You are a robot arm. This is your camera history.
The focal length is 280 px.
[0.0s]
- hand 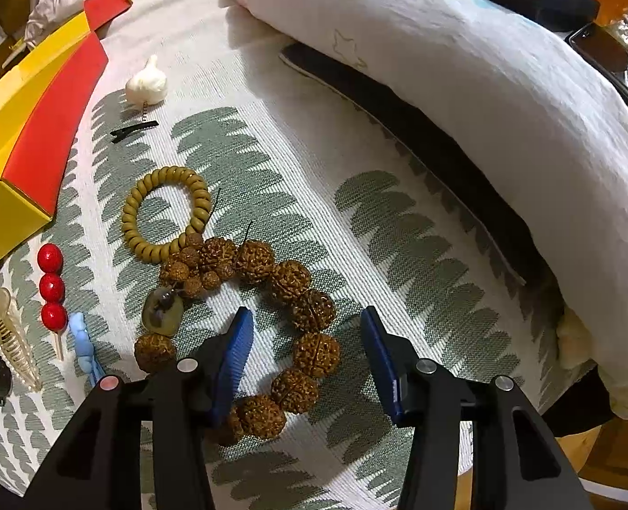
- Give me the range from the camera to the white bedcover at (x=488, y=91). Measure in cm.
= 7.9
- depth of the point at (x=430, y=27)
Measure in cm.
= 8.2
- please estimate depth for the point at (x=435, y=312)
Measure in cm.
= 12.9
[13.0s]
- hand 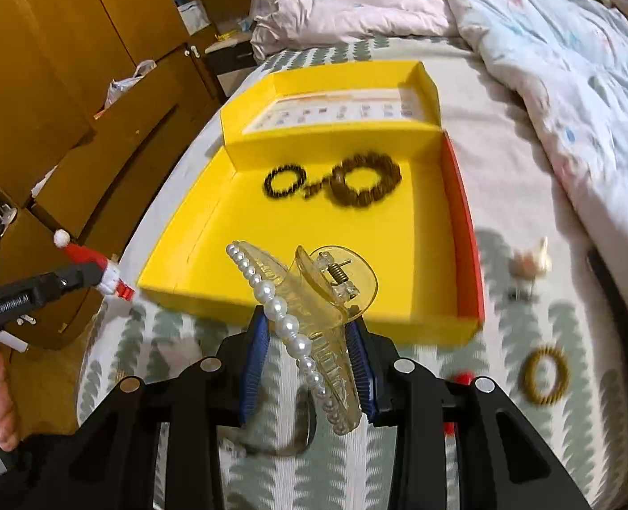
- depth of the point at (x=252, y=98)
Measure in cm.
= 45.5
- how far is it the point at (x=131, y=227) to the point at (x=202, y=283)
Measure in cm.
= 92.4
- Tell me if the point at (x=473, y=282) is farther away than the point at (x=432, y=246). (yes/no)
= No
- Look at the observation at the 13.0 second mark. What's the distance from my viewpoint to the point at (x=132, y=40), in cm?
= 81.0
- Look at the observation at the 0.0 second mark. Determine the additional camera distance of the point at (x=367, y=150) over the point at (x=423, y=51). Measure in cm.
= 7.7
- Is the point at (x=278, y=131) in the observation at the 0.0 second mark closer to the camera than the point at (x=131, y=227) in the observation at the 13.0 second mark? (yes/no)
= Yes
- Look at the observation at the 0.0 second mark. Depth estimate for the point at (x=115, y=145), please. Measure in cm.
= 15.3
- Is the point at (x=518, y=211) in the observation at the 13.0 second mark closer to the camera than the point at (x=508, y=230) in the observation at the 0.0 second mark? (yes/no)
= No
